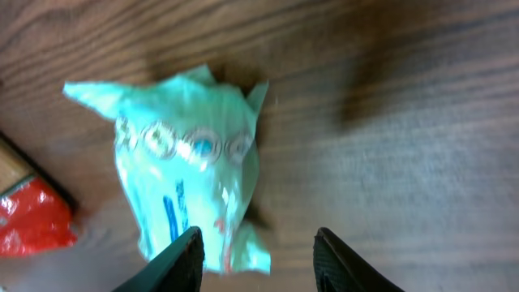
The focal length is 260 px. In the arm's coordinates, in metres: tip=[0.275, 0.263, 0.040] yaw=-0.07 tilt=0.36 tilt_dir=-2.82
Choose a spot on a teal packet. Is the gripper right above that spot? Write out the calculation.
Teal packet: at (188, 165)
Spot straight below the gripper: (289, 165)
Offset right in the picture ≈ -0.030 m
Offset up in the picture ≈ 0.021 m
Picture right, in the arm's axes = (cos(yaw), sin(yaw)) = (cos(-0.07), sin(-0.07)) = (0.998, -0.070)
Picture up, in the arm's axes = (-sin(yaw), cos(yaw)) = (0.070, 0.998)
Move = offset right × picture right + offset up × picture up = -0.030 × (0.998, -0.070) + 0.021 × (0.070, 0.998) = (-0.028, 0.023) m
New position = tip + move = (0.275, 0.263) + (-0.028, 0.023) = (0.247, 0.286) m
Length of the move = √((-0.028)² + 0.023²) = 0.036 m
Lined up (within 0.02 m)? 0.036 ≥ 0.02, so no
